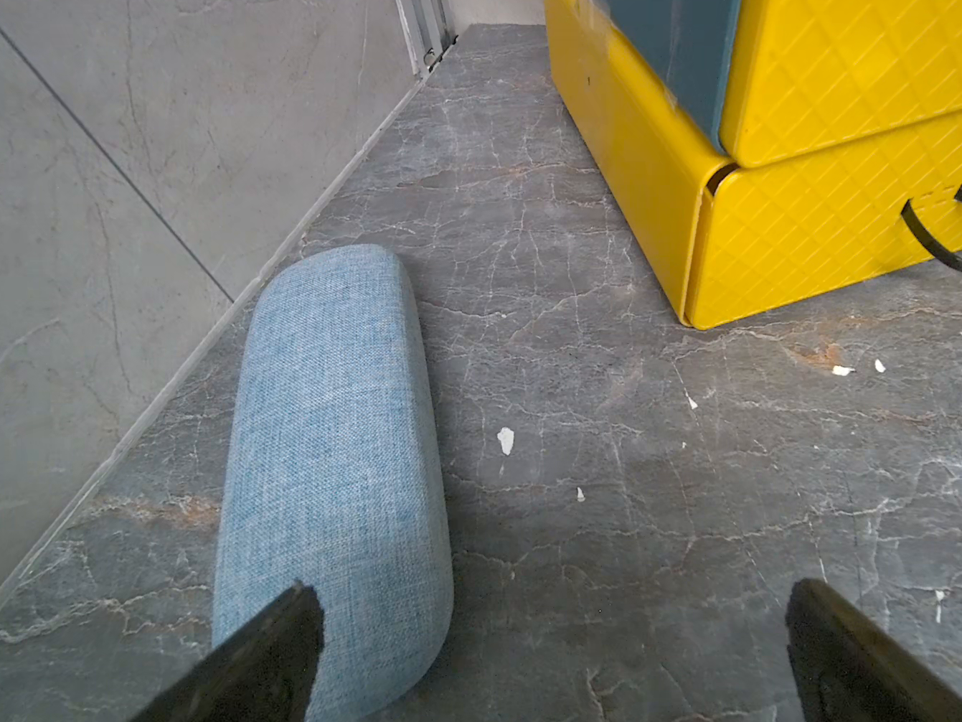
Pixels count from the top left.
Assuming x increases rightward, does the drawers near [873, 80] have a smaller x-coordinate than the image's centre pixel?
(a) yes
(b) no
b
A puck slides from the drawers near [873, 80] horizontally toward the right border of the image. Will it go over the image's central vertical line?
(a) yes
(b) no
b
